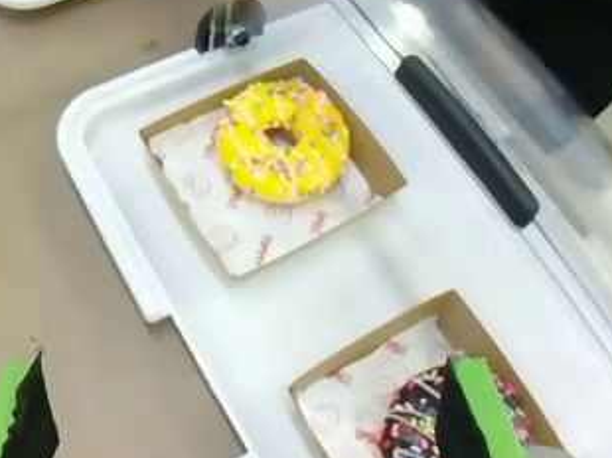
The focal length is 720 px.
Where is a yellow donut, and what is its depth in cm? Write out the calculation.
Location: (283, 141)
Endpoints: (218, 141), (348, 141)
Span in pixels = 348 - 218 = 130 px
True span ≈ 9.1 cm
Depth = focal length × true span / span in pixels = 720 × 9.1 / 130 = 50.4 cm
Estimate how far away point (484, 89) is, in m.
0.324
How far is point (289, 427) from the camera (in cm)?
42.2
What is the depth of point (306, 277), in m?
0.475
